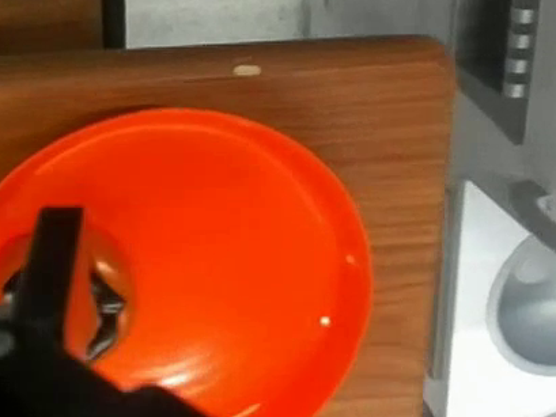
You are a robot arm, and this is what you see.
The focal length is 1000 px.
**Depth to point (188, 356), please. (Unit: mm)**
439mm.

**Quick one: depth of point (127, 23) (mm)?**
1098mm.

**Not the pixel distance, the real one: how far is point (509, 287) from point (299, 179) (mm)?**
466mm.

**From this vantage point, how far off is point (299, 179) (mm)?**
415mm.

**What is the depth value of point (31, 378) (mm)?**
108mm.

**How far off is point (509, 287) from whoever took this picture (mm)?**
840mm.

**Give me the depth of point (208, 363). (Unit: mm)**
444mm.

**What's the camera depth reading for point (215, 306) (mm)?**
434mm.

